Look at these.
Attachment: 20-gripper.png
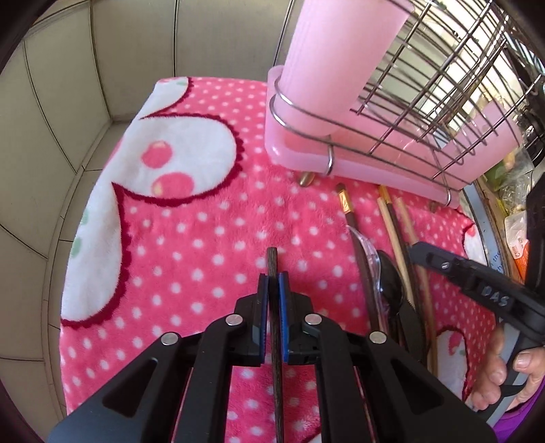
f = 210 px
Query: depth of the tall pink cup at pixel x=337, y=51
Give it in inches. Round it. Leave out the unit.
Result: 3
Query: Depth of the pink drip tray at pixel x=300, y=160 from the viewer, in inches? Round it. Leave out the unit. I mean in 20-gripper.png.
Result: 6
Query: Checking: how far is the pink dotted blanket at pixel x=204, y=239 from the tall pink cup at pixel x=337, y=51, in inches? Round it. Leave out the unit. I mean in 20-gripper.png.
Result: 6
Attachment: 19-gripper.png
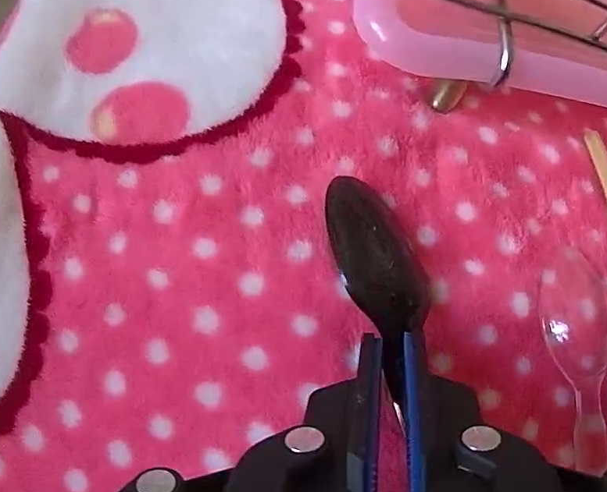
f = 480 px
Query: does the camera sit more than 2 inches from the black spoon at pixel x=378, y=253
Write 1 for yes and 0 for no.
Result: 1
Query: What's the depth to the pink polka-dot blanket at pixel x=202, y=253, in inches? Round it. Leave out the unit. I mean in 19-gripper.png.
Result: 6
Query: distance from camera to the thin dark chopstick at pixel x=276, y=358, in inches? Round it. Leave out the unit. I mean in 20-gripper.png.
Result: 4
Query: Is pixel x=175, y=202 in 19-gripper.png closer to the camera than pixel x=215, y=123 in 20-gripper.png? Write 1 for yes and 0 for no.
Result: 1
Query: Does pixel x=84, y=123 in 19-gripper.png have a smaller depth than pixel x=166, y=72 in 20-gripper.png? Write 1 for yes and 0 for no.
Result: 1
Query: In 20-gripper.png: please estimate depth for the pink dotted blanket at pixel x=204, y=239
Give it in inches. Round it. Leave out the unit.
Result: 5
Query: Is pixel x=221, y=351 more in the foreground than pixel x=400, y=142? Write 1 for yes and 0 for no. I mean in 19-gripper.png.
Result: 1
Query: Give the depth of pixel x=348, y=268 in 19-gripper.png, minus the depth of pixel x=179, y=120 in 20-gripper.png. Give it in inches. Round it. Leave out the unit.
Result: -2
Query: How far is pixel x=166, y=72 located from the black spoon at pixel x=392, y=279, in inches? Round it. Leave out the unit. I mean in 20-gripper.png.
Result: 37
